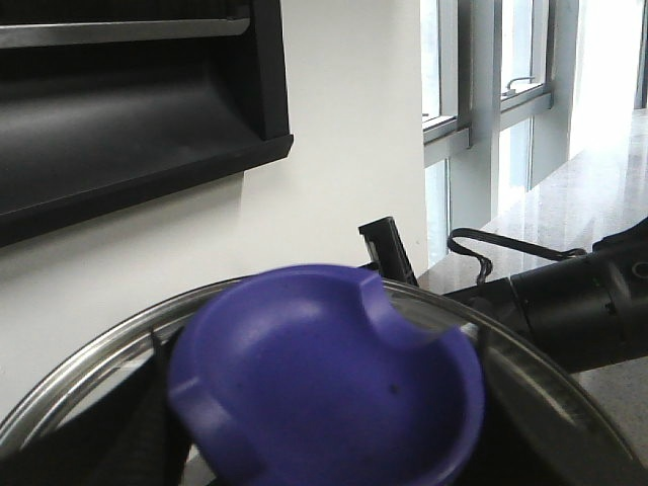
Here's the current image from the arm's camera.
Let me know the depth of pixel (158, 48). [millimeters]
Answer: 435
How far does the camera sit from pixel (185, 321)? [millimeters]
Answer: 178
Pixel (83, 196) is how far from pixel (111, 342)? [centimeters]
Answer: 21.2
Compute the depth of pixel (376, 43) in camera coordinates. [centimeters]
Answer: 67.0
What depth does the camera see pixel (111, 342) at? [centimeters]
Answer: 16.5
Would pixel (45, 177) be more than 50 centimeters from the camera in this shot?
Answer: no
